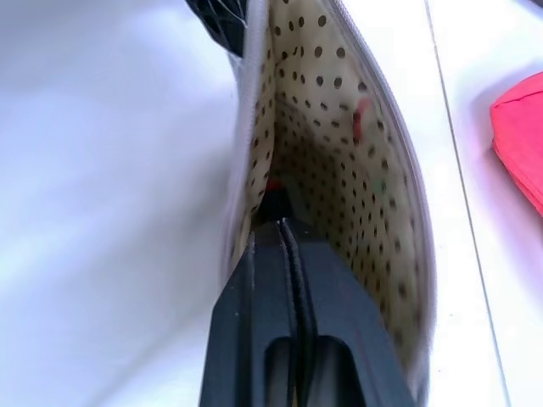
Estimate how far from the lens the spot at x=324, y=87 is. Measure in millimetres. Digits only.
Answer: 102
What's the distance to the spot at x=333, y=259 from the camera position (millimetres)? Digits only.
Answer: 71
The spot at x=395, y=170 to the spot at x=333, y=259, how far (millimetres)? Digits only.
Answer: 32
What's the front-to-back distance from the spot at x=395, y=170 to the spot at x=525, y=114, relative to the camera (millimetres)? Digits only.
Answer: 192
